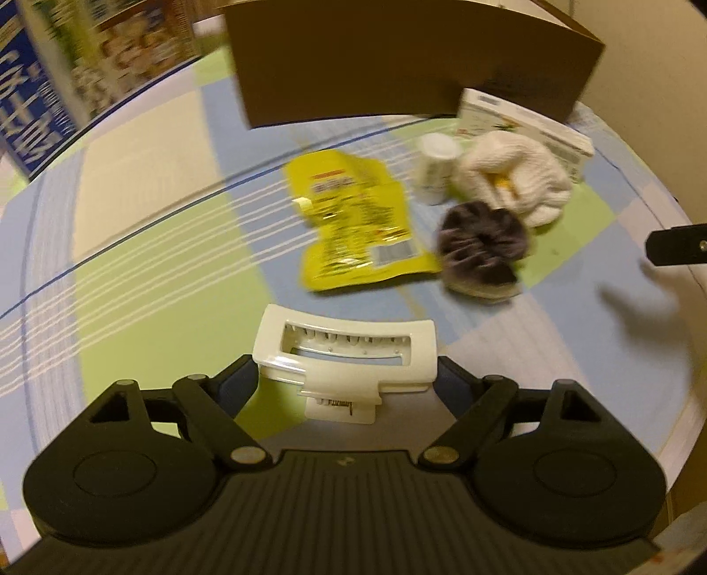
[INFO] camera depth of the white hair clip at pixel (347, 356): 158 mm
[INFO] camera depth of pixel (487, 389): 99 mm
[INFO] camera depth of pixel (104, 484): 40 mm
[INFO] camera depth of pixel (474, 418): 75 mm
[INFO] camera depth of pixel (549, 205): 192 mm
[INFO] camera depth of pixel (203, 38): 365 mm
